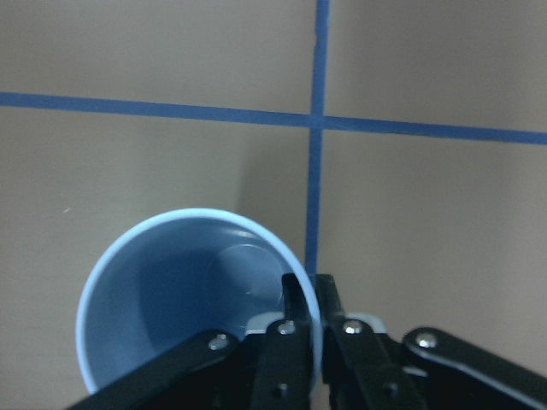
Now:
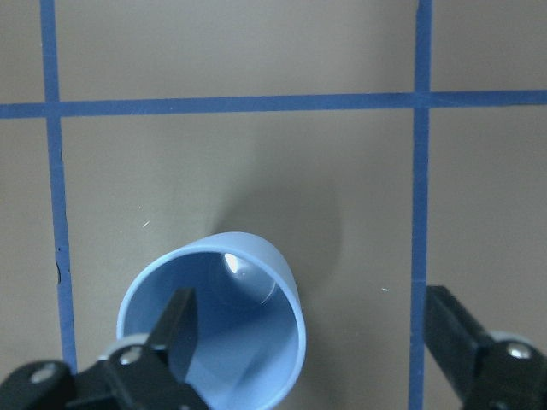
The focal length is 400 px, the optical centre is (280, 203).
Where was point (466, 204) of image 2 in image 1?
[348, 212]
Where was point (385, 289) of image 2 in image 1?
hidden
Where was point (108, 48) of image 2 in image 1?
[41, 48]
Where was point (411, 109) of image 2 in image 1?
[307, 129]
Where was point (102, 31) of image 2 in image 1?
[37, 32]
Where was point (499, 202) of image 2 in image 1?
[375, 212]
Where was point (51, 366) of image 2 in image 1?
on the gripper
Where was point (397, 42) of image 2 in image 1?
[299, 70]
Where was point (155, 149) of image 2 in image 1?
[80, 143]
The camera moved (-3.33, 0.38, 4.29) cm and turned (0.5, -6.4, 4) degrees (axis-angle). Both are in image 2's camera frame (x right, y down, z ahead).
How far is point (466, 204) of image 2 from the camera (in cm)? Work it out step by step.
Same point in image 1: (348, 212)
Lens distortion: small
Without the rotation = (348, 212) rotated by (-0.5, 6.4, -4) degrees = (396, 209)
Shift in x = 396 − 466 = -70 px
Pixels from centre = 396 − 280 = 116 px
Depth = (focal length × move right − pixels from centre × move ahead) ÷ shift = (400 × (-3.33) − 116 × 4.29) ÷ (-70) = (-1332 − 497.64) ÷ (-70) = -1829.64 ÷ (-70) = 26.1 cm
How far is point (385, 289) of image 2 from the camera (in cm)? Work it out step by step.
Same point in image 1: hidden, so can't triangulate
Estimated depth ≈ 26.7 cm
